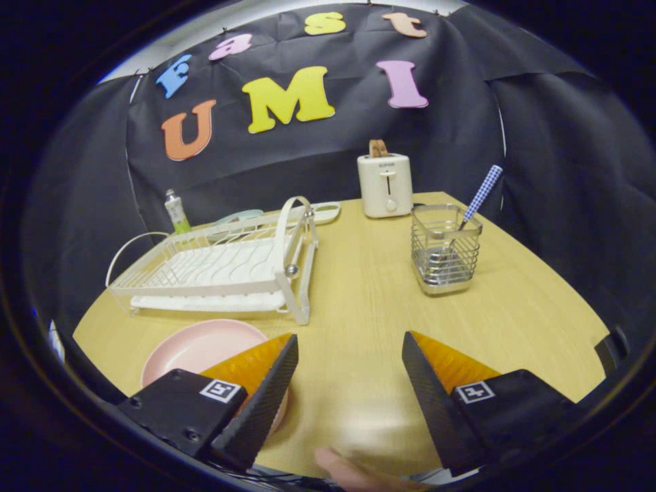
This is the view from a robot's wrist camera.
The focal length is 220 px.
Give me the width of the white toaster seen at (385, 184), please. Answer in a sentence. The span of the white toaster seen at (385, 184) from edge to edge is 11.9 cm.
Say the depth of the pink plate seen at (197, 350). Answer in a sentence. From the viewpoint of this photo, the pink plate seen at (197, 350) is 19.6 cm away.
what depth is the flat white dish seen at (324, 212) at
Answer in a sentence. The flat white dish seen at (324, 212) has a depth from the camera of 59.7 cm.
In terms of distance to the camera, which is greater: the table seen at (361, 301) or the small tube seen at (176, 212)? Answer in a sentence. Of the table seen at (361, 301) and the small tube seen at (176, 212), the more remote from the camera is the small tube.
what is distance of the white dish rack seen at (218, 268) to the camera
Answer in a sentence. From where the picture was taken, the white dish rack seen at (218, 268) is about 37.8 cm away.
